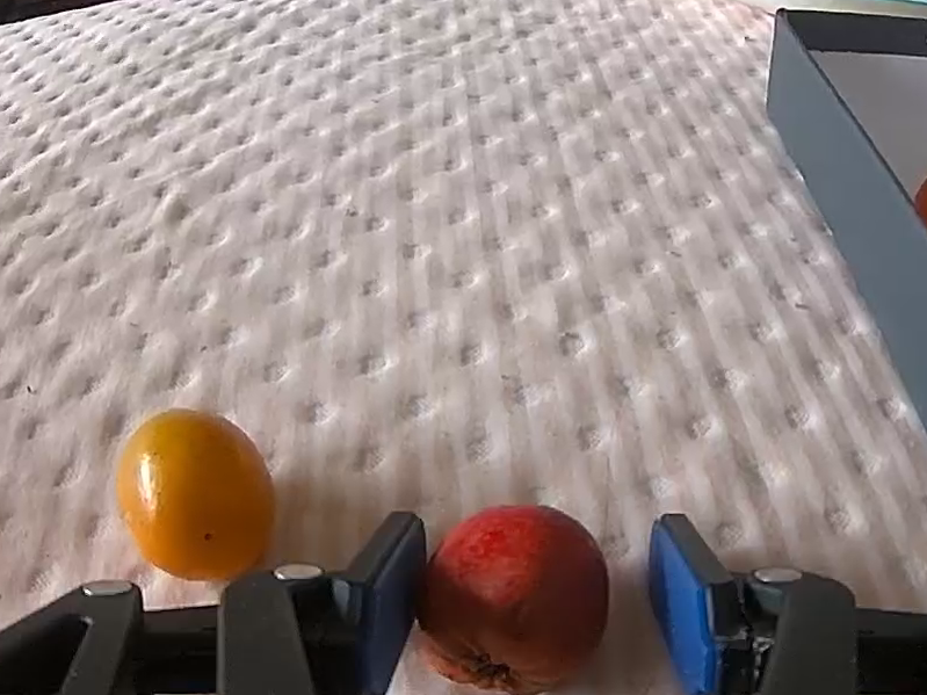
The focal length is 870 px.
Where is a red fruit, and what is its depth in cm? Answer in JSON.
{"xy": [518, 586], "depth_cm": 13.6}
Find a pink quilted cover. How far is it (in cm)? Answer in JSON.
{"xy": [472, 234], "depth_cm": 25.7}
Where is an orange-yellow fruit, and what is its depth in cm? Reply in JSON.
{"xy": [195, 492], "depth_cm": 15.6}
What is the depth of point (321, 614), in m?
0.110
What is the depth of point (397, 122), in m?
0.311
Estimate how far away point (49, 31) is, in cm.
39.8
